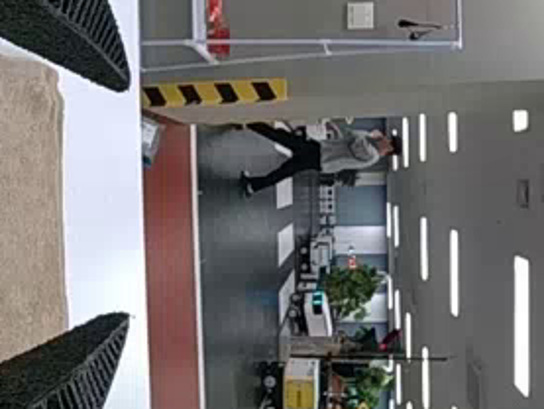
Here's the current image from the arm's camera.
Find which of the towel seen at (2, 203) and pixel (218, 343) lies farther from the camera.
pixel (218, 343)
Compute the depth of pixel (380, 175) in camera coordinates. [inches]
I'd say 355.3 in.
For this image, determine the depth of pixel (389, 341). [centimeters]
It's roughly 647.0 cm from the lens.
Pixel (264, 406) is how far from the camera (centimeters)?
533.5 cm, roughly.
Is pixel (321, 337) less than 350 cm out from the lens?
no
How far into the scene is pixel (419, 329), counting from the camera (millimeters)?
The depth is 8437 mm.
